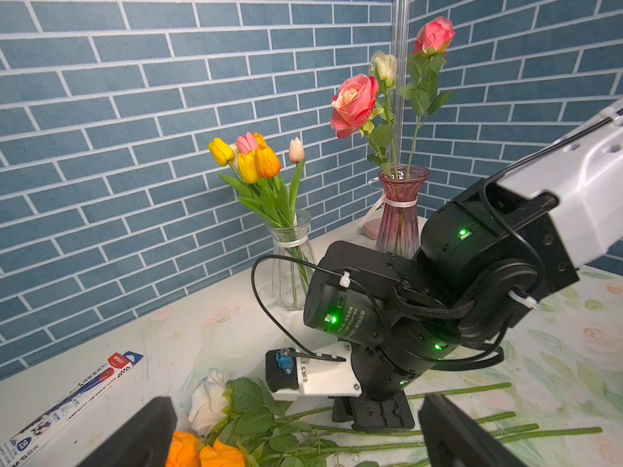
Do you think pixel x=168, y=430 or pixel x=69, y=54 is closer to the camera? Answer: Out of pixel x=168, y=430 and pixel x=69, y=54, closest to the camera is pixel x=168, y=430.
I need to know: is pixel x=420, y=320 over 30 cm from the camera? (yes/no) Answer: No.
Looking at this photo, what's the depth of pixel x=139, y=327? Answer: The z-distance from the camera to pixel x=139, y=327 is 53.6 cm.
Estimate the camera's range to pixel x=405, y=429. Answer: In camera coordinates, pixel x=405, y=429 has a depth of 24.8 cm.
Tell me the distance from the viewpoint to pixel x=411, y=186. Answer: The range from the camera to pixel x=411, y=186 is 52.9 cm.
Looking at this photo, what's the depth of pixel x=346, y=404? Answer: Relative to the camera, pixel x=346, y=404 sits at a depth of 26.6 cm.
Length of the straight line joining pixel x=69, y=54 and pixel x=411, y=186? Answer: The segment joining pixel x=69, y=54 and pixel x=411, y=186 has a length of 62.2 cm.
